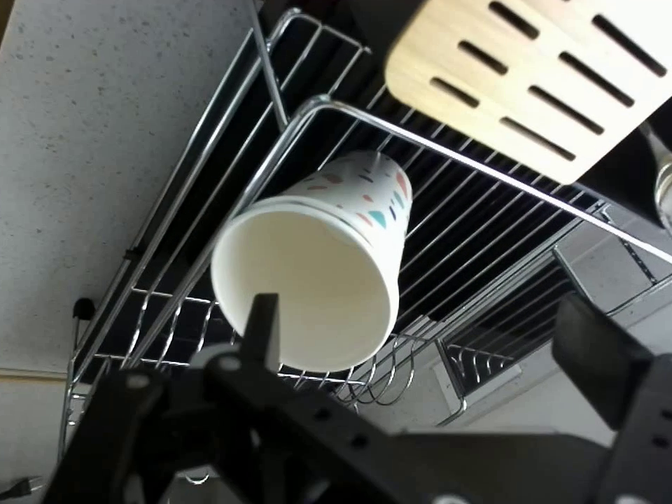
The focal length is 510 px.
Any idea how far the spot at pixel [519, 45] is from the spot at pixel [421, 411] in meters? Number only.

0.446

Any idea how far the spot at pixel [525, 136] is from the spot at pixel [543, 251] in meters? Number only.

0.275

Any idea how far the spot at pixel [595, 93] is from the spot at pixel [431, 193] in meters? Number only.

0.175

Is the spot at pixel [431, 193] located more distant from the camera compared to the spot at pixel [421, 411]? Reply YES or NO.

NO.

camera to the spot at pixel [543, 251] distance pls
(in meters) Number only.

0.444

Which is closest to the camera between the spot at pixel [57, 302] and the spot at pixel [595, 93]?

spot at pixel [595, 93]

